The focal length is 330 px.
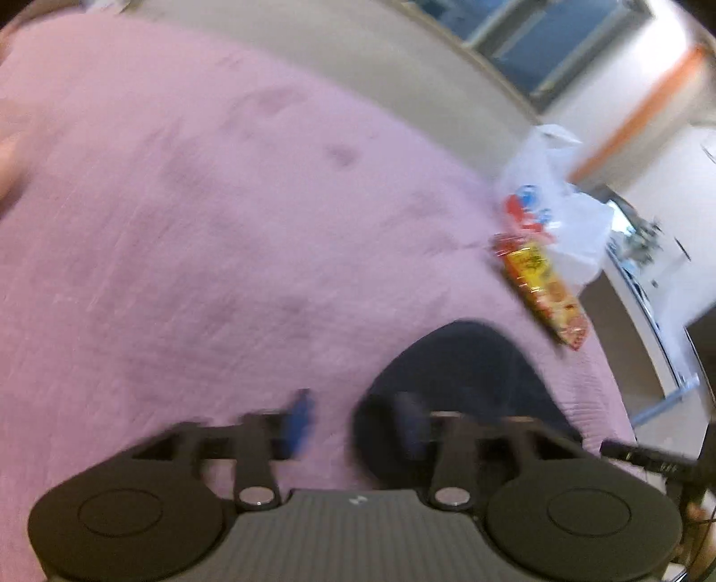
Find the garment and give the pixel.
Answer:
(461, 367)

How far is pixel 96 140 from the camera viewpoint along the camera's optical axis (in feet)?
0.70

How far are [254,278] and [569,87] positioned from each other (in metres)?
2.01

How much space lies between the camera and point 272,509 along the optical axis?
2.21 inches

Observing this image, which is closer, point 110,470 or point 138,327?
point 110,470

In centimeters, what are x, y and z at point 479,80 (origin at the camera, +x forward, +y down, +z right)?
(118.4, -106.5, 56.5)

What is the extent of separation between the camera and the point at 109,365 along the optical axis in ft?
0.48

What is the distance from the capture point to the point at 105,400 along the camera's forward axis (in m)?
0.14

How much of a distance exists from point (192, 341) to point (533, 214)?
78.6cm

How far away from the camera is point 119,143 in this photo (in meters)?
0.23

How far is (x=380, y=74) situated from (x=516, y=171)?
81.5cm

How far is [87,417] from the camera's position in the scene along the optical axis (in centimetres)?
12.4

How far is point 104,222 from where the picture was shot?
0.608 feet

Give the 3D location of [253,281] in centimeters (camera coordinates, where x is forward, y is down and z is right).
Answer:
(23.8, -2.4, -7.4)

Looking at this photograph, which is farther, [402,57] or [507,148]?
[507,148]

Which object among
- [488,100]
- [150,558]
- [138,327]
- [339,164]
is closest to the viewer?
[150,558]

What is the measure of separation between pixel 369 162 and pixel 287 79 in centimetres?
30.8

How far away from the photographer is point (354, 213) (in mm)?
374
